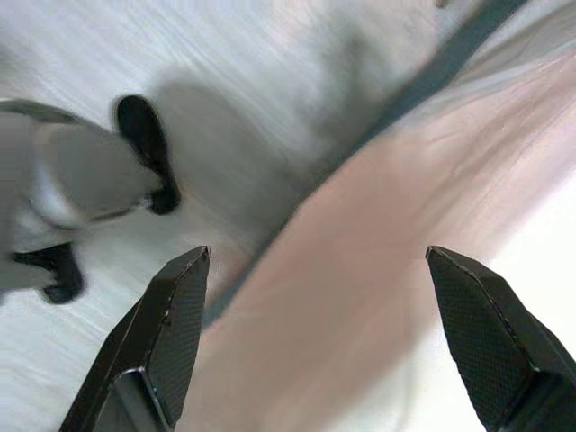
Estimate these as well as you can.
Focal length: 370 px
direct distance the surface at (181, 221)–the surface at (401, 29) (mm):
473
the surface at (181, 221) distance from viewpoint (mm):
577
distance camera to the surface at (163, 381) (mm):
72
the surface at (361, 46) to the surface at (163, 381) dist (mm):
611
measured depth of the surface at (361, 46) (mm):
584
